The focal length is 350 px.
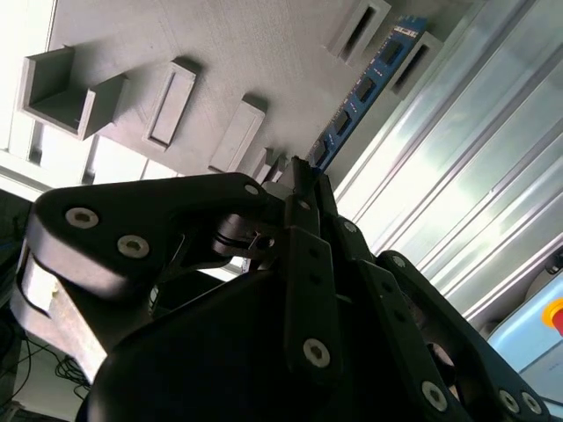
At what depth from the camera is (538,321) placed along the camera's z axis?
0.932 ft

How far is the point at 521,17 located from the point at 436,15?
5.1 cm

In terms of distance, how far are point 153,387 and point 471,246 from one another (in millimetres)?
297

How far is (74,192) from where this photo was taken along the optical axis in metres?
0.076

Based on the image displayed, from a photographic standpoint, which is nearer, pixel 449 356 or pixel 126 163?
pixel 449 356

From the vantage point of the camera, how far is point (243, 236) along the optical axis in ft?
0.356

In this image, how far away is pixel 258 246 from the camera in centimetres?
10.8

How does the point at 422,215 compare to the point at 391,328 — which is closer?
the point at 391,328

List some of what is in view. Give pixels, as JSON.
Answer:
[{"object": "single blue memory stick", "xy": [362, 90]}]

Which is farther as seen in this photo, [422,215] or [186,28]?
[422,215]

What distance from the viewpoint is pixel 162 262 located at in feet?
0.231

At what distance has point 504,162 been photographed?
0.819 ft

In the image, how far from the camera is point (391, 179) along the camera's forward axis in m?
0.260

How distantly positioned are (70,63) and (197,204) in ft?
0.617

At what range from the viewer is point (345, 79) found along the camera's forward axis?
217 millimetres

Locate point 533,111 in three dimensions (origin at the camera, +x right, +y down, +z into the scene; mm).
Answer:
(169, -65, 230)

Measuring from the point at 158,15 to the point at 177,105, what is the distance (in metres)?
0.051

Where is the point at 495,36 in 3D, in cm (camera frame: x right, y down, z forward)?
(12.9, -10.4, 20.7)
